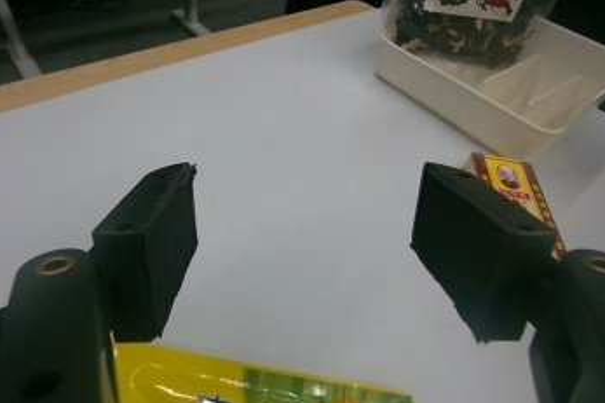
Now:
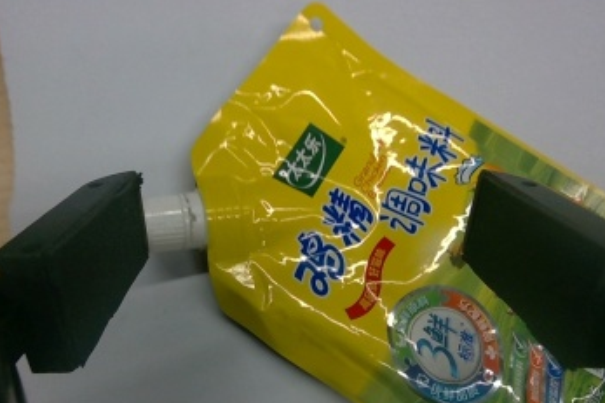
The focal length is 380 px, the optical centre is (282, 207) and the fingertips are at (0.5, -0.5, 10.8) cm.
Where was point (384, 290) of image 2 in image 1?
out of view
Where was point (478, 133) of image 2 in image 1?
[250, 377]
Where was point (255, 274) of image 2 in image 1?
out of view
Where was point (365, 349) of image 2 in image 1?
out of view
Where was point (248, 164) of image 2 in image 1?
out of view
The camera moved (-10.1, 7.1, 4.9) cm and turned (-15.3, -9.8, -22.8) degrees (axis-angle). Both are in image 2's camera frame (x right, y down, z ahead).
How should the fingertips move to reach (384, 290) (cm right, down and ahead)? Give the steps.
Same point in image 1: out of view, so can't triangulate
Estimated depth: about 14.3 cm
Right of the camera = (x - centre x) * depth / focal length = (384 - 282) * 14.3 / 380 = 3.8 cm
Down from the camera = (y - centre y) * depth / focal length = (290 - 207) * 14.3 / 380 = 3.1 cm
Offset = (right, down, depth) - fingertips = (3.8, 3.1, 14.3) - (0.5, -0.5, 10.8) = (3.3, 3.6, 3.5) cm
Would the fingertips close on that exact spot? no
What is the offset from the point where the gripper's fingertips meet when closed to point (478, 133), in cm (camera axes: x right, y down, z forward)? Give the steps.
Same point in image 1: (250, 377)
Lens distortion: small
Corrected for the turn = (250, 377) rotated by (15.3, 9.8, 22.8) degrees = (275, 256)
Disparity in x = 275 - 478 = -203 px
Pixels from centre = 275 - 282 = -7 px
Depth = (focal length * move right - pixels from centre * move ahead) / disparity = (380 * (-10.1) - (-7) * 4.9) / (-203) = (-3838 - (-34.3)) / (-203) = -3803.7 / (-203) = 18.7 cm
Right of the camera = (x - centre x) * depth / focal length = (478 - 282) * 18.7 / 380 = 9.6 cm
Down from the camera = (y - centre y) * depth / focal length = (133 - 207) * 18.7 / 380 = -3.6 cm
Offset = (right, down, depth) - fingertips = (9.6, -3.6, 18.7) - (0.5, -0.5, 10.8) = (9.1, -3.1, 7.9) cm
Would the fingertips close on that exact spot? no
